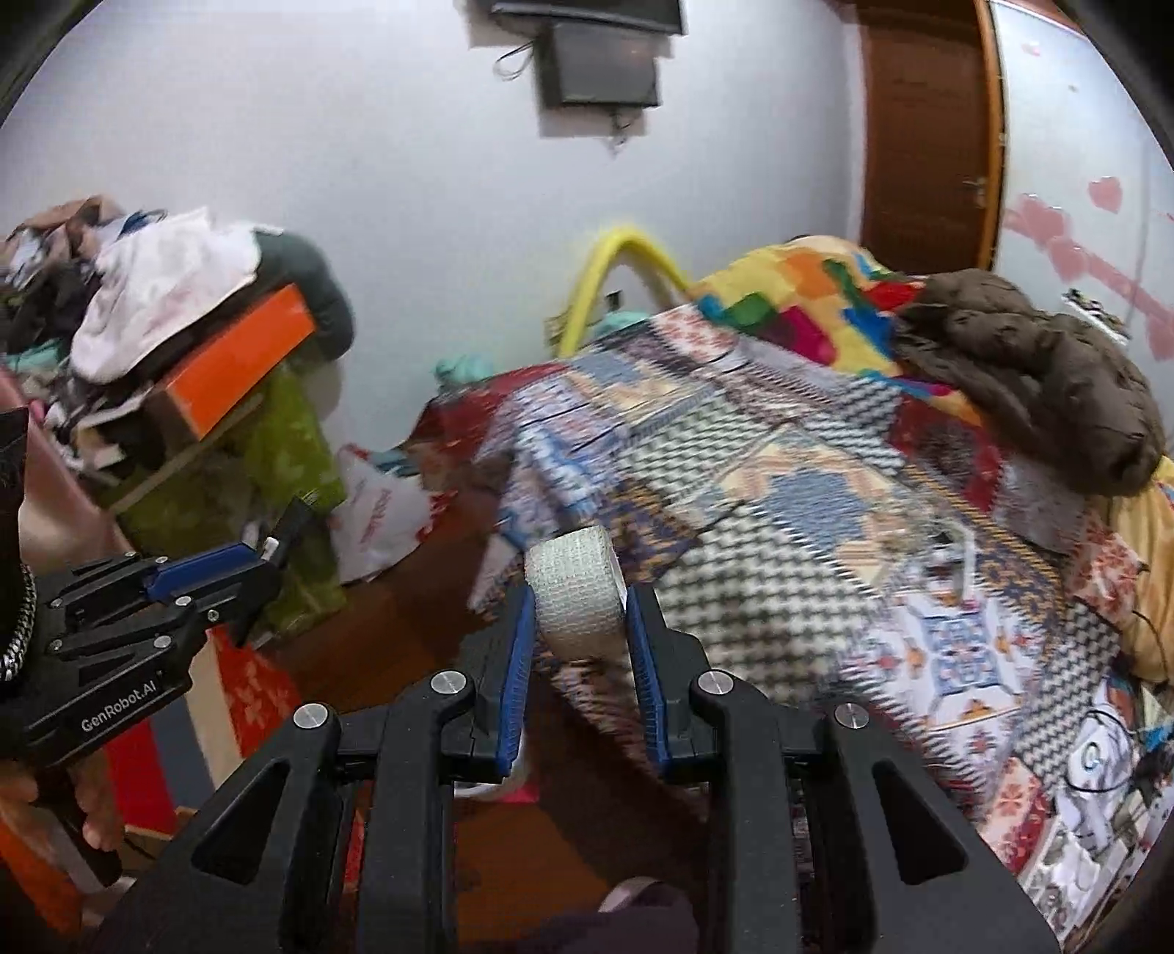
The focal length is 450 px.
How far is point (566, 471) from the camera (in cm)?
50.3
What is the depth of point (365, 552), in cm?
100.0
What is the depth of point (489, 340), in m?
1.297
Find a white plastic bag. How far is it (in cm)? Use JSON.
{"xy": [381, 514], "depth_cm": 99.3}
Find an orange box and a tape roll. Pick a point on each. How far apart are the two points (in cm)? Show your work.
Orange box: pixel (235, 360), depth ≈ 48.2 cm
Tape roll: pixel (575, 598), depth ≈ 11.8 cm
Difference across the image ≈ 50.7 cm
Depth difference = 48.2 − 11.8 = 36.4 cm
Distance = √(difference across the image² + depth difference²) = √(50.7² + 36.4²) = 62.4 cm
